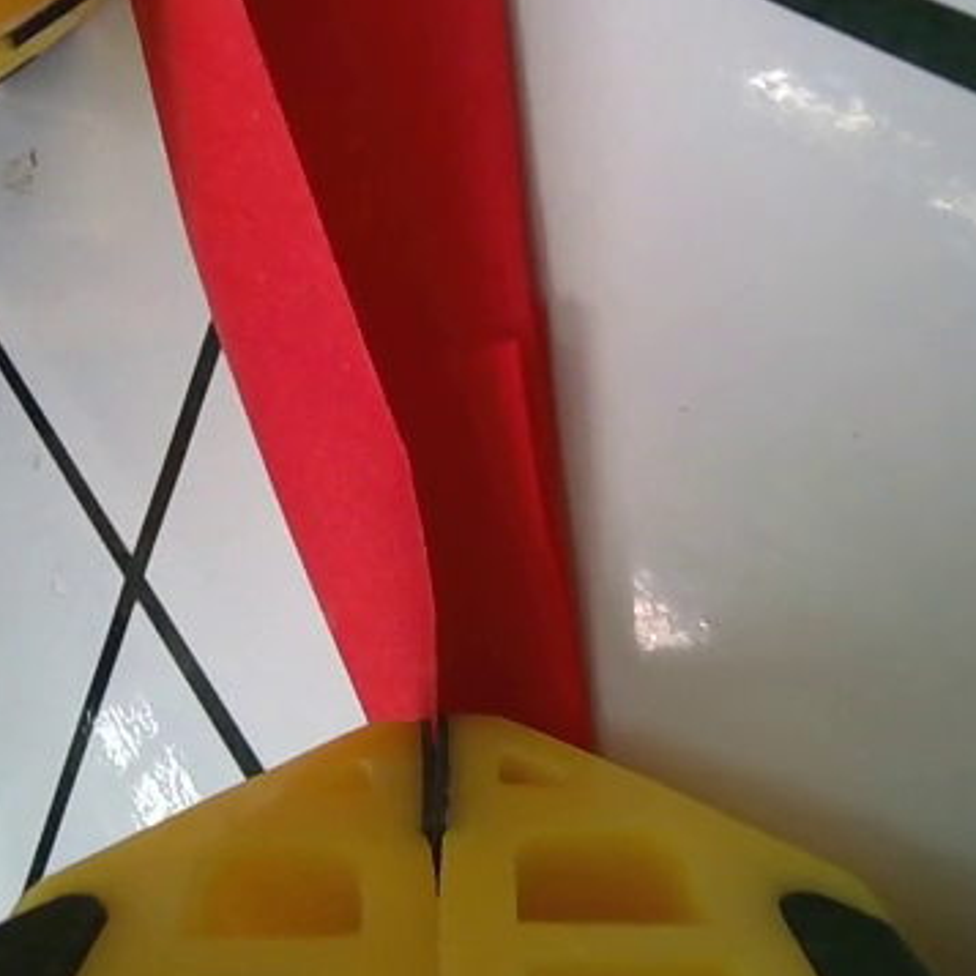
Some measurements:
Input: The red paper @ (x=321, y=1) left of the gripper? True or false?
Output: true
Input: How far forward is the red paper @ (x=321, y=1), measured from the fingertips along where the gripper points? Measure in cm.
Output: about 4.0 centimetres
